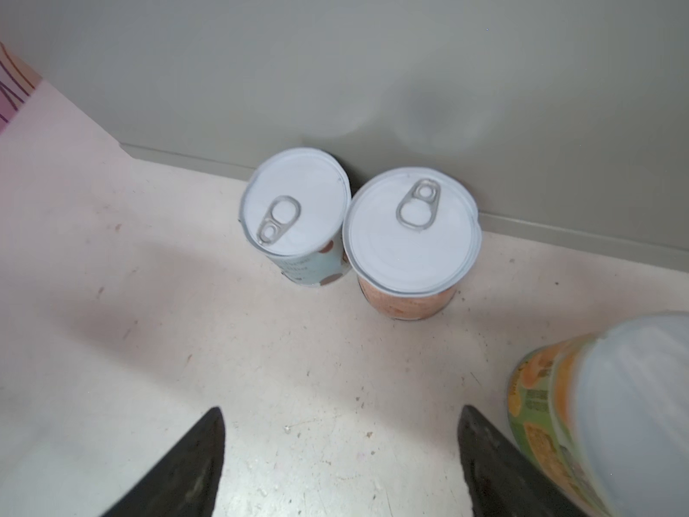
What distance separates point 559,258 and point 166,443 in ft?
0.99

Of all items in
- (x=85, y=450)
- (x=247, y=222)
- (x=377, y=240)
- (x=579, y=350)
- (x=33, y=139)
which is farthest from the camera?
(x=33, y=139)

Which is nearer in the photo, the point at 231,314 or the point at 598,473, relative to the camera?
the point at 598,473

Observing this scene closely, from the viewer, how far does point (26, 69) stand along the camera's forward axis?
1.491 ft

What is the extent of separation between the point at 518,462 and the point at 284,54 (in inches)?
6.76

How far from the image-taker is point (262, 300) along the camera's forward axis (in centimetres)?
23.2

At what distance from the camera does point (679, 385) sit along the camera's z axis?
10.0cm

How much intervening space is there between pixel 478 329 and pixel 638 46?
147 mm

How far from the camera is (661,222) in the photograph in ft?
0.52

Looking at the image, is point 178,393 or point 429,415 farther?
point 178,393

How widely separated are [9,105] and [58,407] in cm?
50.3

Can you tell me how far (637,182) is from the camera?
0.466ft

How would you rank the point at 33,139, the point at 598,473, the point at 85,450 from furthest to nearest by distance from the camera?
the point at 33,139
the point at 85,450
the point at 598,473

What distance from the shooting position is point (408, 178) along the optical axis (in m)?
0.17

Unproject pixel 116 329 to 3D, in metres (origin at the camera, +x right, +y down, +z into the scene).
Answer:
(-0.200, 0.058, 0.248)

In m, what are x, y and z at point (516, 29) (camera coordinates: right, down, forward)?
(0.060, -0.075, 0.102)

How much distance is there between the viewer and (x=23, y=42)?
0.20 meters

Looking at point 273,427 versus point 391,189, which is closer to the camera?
point 391,189

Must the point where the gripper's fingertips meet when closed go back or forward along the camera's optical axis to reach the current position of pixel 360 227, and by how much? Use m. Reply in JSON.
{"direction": "forward", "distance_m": 0.075}

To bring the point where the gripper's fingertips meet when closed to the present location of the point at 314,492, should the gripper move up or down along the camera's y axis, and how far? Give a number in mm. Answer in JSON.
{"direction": "down", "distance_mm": 86}

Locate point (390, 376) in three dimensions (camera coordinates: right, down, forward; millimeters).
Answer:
(30, 74, 195)

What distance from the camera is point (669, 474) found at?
93 millimetres

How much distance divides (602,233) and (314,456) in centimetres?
22.1

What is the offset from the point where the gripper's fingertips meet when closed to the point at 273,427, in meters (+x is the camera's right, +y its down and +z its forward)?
(-0.045, 0.058, 0.103)

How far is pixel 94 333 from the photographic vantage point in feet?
0.83

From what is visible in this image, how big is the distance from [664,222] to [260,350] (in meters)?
0.25

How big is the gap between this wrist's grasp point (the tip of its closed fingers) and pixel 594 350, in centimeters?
9.9
